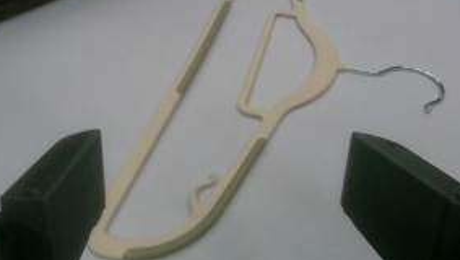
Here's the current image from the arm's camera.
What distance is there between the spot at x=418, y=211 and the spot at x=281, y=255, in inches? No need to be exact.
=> 5 inches.
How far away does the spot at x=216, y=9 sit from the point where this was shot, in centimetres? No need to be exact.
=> 37 centimetres.
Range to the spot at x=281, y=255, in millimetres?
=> 201 millimetres.
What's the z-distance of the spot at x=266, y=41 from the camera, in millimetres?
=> 336 millimetres.
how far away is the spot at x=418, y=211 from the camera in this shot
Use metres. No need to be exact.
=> 0.08 metres.
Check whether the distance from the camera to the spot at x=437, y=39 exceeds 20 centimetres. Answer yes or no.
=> Yes.
